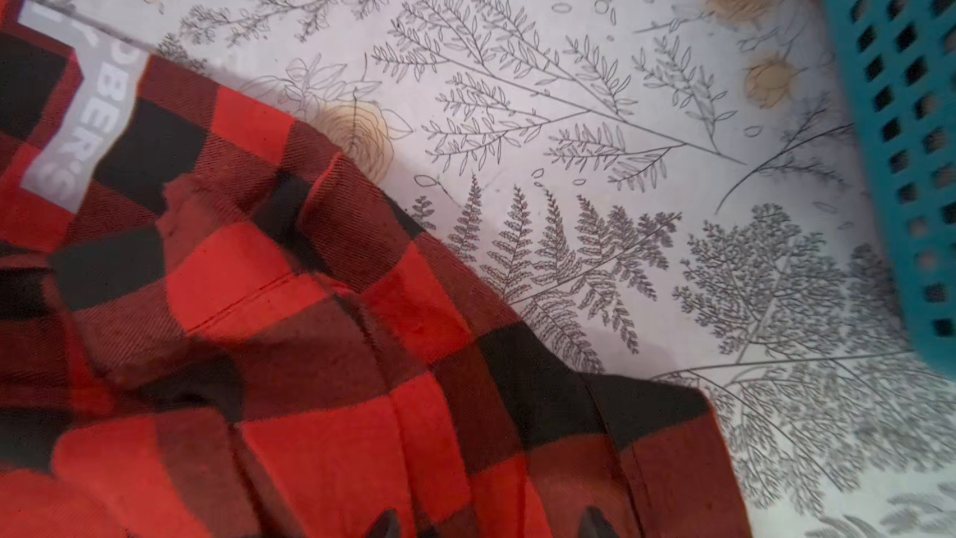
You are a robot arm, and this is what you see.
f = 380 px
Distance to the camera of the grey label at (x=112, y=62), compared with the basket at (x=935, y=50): farther.
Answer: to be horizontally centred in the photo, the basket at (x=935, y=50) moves left.
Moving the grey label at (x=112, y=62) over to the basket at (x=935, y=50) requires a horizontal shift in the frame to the right.
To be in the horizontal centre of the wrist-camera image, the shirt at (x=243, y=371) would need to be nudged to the right.
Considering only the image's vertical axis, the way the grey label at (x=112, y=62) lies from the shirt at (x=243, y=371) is up.
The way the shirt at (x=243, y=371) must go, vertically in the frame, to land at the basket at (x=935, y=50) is up.
